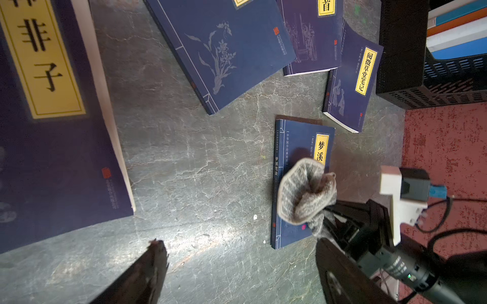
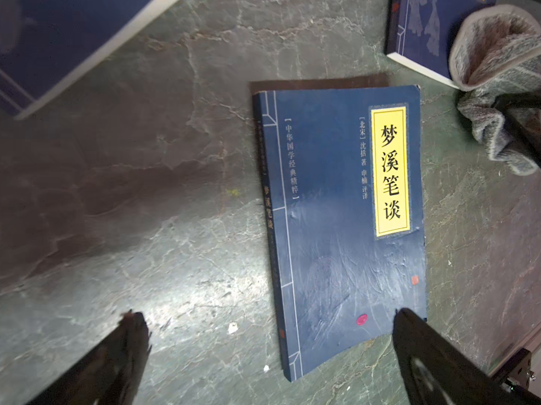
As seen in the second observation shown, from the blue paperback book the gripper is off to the right.
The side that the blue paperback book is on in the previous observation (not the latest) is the right.
